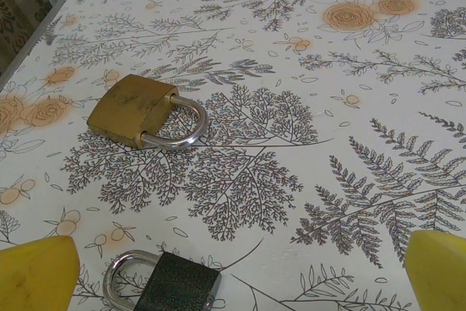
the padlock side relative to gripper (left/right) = left
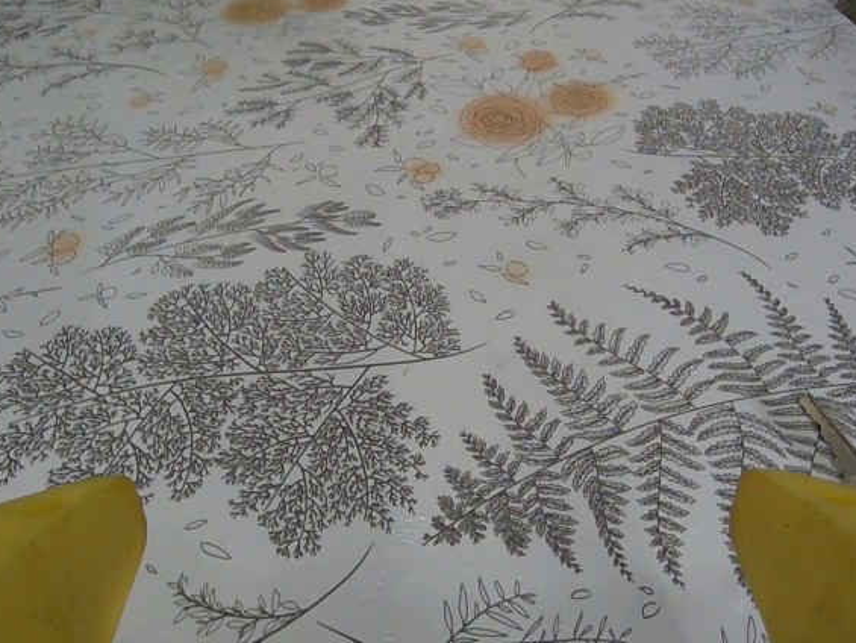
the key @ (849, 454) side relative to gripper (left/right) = right
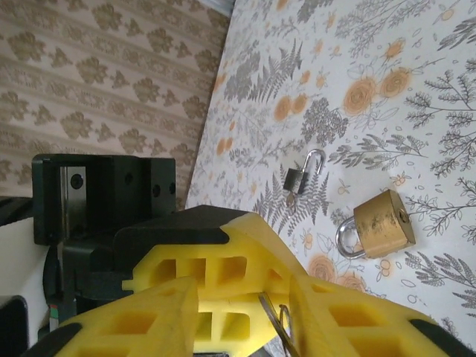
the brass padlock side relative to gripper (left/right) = right
